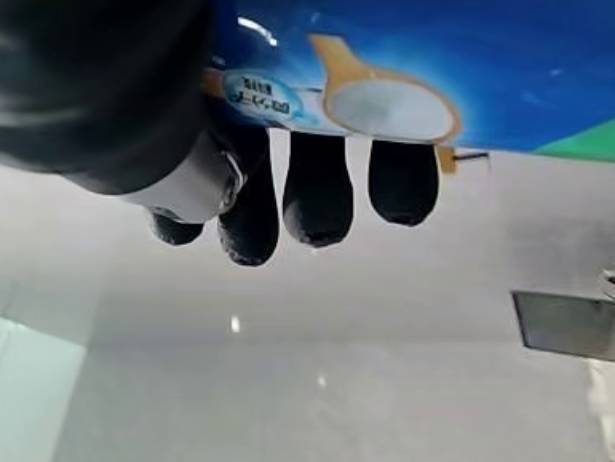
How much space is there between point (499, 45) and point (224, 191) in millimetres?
65

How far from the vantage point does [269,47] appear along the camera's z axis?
8.1 cm

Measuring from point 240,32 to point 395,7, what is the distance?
0.98 inches

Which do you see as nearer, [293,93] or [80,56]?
[80,56]

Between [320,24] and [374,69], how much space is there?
0.011 metres

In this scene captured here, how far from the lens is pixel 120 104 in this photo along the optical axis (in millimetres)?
67

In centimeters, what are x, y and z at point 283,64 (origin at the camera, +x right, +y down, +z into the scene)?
(-0.4, -2.8, 8.3)

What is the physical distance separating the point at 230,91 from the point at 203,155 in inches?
0.58

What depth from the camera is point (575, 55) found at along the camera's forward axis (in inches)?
2.81

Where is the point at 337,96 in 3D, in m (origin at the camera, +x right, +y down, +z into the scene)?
(0.005, -0.023, 0.086)

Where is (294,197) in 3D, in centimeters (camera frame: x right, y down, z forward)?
(-0.4, -0.9, 13.5)

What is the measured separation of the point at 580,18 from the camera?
0.069 m

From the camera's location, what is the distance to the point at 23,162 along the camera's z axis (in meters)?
0.073

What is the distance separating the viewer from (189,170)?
0.318 feet

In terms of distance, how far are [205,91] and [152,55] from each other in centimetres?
2.8

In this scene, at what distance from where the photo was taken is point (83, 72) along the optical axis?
0.059 m

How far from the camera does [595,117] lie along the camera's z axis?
0.082 m

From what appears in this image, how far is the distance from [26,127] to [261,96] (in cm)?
4.0

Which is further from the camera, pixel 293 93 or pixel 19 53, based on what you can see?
pixel 293 93

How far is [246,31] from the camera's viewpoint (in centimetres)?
8.0

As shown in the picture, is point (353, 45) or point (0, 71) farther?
point (353, 45)
